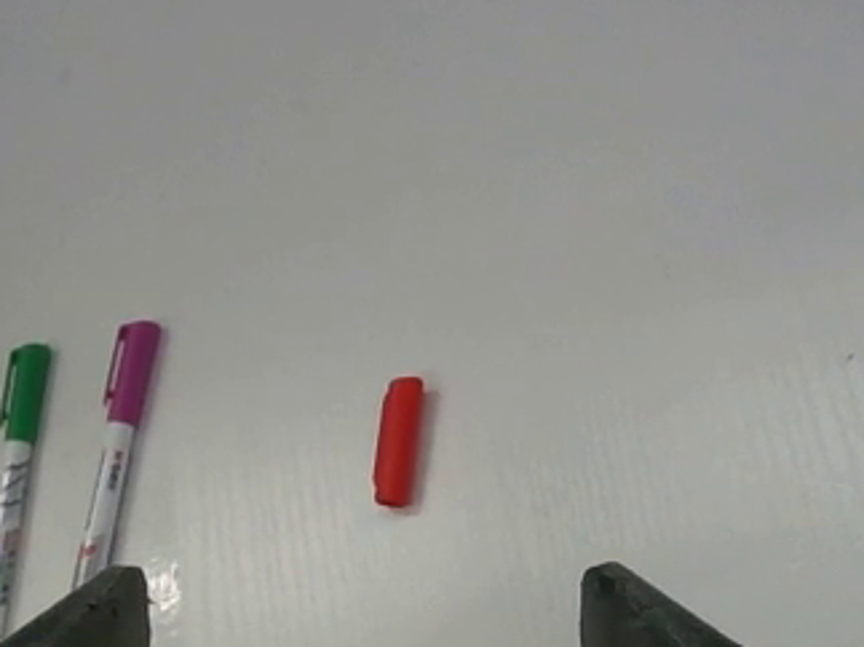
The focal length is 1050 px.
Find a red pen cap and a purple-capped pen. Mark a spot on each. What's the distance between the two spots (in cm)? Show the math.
Red pen cap: pixel (402, 407), depth ≈ 34.0 cm
Purple-capped pen: pixel (135, 340), depth ≈ 39.6 cm
Offset across the image ≈ 10.3 cm
Depth offset = 39.6 - 34.0 = 5.6 cm
Total distance = sqrt(offset across the image^2 + depth offset^2) = sqrt(10.3^2 + 5.6^2) = 11.7 cm
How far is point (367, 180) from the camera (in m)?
0.383
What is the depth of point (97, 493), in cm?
38.3
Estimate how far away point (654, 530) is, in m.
0.304
